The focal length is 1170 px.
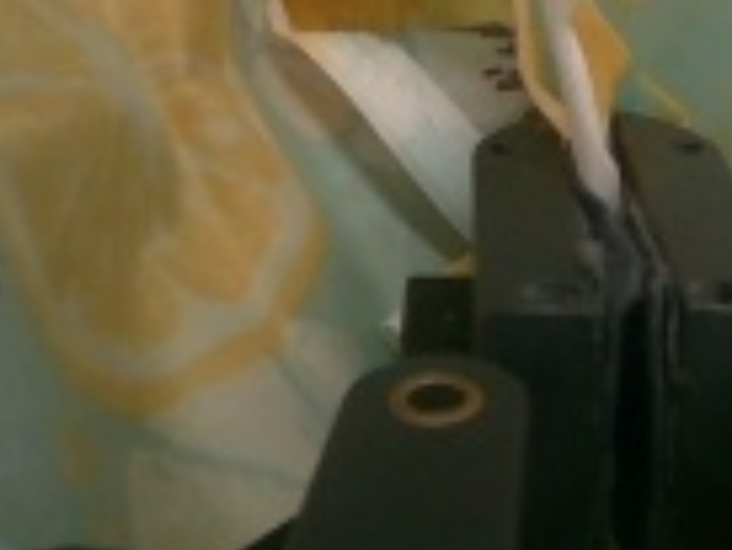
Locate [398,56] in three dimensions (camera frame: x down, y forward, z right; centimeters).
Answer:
(-2.1, 10.9, 0.3)

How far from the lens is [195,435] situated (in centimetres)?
9.6

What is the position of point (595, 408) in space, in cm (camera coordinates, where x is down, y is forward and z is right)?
(0.9, 7.8, 1.6)

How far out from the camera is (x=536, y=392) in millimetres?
77

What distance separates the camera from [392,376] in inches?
2.90

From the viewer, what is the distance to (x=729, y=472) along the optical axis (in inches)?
2.98

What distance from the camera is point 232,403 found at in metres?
0.10

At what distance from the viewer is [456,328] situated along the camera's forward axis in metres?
0.09

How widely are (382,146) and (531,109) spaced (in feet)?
0.05

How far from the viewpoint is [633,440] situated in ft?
0.27

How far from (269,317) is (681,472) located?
0.122 ft

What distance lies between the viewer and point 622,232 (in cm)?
8.7

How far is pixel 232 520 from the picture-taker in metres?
0.09

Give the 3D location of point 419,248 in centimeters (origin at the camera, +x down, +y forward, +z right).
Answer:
(-0.3, 10.2, 0.5)
